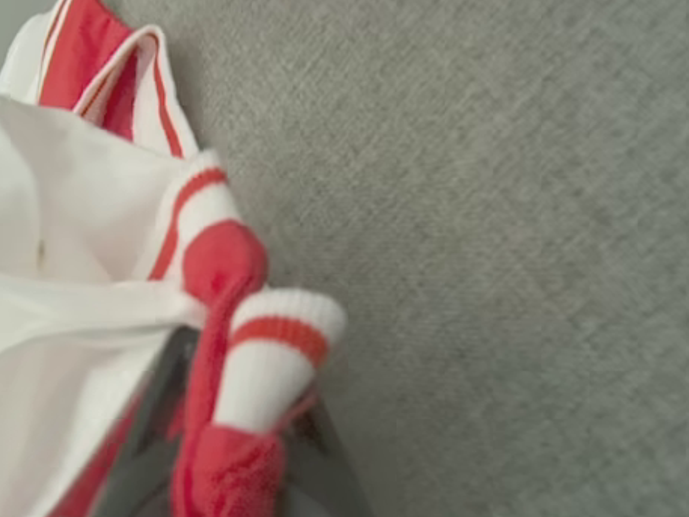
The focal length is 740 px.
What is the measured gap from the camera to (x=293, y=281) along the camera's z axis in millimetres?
139

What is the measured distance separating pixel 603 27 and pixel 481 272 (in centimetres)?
3.6

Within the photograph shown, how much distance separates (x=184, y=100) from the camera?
0.569 feet

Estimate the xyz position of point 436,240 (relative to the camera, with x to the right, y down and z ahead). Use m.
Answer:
(0.014, -0.003, 0.120)

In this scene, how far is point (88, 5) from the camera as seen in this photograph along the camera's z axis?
214mm

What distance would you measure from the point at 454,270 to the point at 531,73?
0.098ft

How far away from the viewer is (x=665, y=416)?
0.10 metres

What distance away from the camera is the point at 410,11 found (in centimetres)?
13.1

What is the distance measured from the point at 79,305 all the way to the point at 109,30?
0.426 ft

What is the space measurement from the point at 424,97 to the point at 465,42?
0.01m

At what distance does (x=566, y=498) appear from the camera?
0.10m

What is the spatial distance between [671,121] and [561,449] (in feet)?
0.14

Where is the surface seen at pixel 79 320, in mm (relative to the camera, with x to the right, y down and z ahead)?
(-37, 9, 100)

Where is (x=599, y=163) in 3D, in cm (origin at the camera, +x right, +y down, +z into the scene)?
(3.2, -1.2, 10.5)

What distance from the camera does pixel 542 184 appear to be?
0.11m

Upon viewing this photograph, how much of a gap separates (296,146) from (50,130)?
47 millimetres

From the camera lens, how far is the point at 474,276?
0.375ft

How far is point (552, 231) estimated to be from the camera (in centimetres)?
10.8
